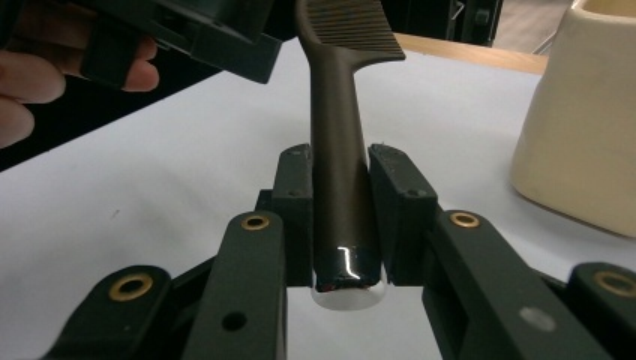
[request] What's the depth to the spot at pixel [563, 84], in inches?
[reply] It's about 6.1 in away.
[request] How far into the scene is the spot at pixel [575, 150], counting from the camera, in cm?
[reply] Its depth is about 16.5 cm.
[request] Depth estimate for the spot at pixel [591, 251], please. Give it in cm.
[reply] I'd estimate 17.7 cm.
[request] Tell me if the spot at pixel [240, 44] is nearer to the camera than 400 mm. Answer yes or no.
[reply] yes
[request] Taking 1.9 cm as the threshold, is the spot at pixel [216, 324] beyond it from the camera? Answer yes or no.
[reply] yes
